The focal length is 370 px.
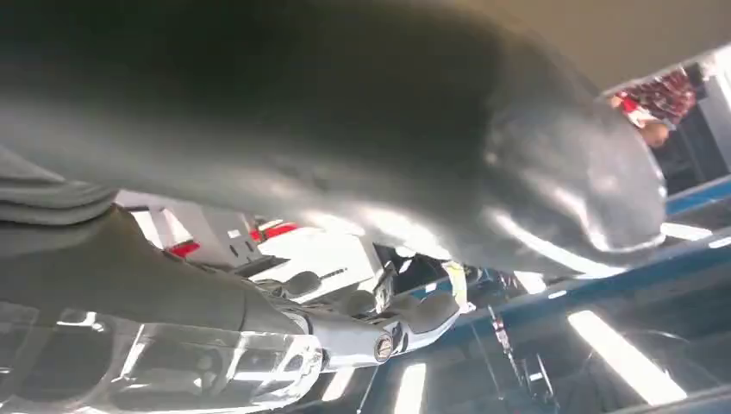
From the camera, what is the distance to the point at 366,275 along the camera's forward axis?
6.19 metres

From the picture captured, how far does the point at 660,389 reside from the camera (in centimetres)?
206.5

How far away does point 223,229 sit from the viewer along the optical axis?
133.9 centimetres

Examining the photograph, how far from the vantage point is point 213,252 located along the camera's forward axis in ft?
4.26

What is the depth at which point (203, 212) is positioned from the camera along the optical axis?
1.29m

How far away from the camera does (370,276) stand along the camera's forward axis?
6.21 metres

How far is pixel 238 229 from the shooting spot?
1.42 m
